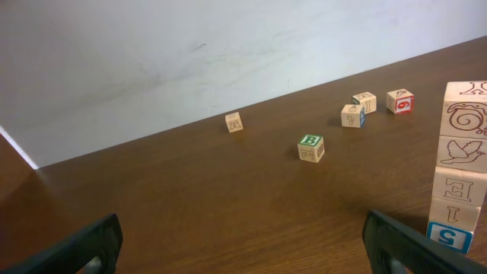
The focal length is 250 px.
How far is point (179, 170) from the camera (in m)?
0.464
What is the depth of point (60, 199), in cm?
48.9
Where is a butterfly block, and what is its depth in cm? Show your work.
Location: (310, 144)
Endpoints: (297, 148), (323, 148)
Apparent size = 323 - 297 = 26 px
Real size ~ 3.9 cm
Depth = focal length * real size / apparent size = 250 * 3.9 / 26 = 37.5 cm
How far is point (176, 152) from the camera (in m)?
0.528
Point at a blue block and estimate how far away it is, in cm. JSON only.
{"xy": [445, 234], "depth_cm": 22.1}
